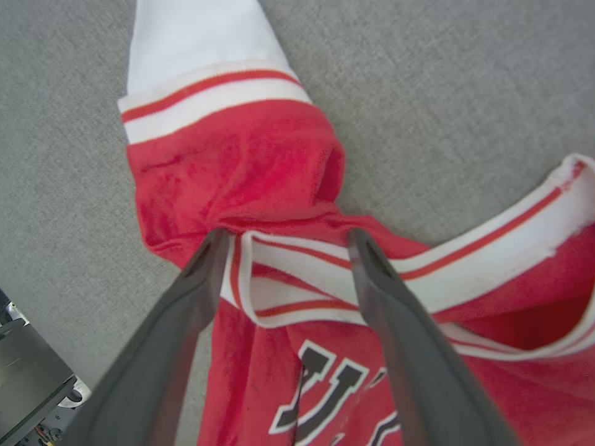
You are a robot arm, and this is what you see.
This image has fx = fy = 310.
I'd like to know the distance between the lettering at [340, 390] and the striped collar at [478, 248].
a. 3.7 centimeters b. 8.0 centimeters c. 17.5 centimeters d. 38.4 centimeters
b. 8.0 centimeters
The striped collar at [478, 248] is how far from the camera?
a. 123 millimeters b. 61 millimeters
a. 123 millimeters
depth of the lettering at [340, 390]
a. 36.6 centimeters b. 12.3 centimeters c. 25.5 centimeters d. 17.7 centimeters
b. 12.3 centimeters
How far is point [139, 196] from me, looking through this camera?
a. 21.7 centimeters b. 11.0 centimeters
b. 11.0 centimeters
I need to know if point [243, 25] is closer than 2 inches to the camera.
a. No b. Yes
a. No
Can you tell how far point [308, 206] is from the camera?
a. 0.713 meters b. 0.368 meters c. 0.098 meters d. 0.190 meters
c. 0.098 meters
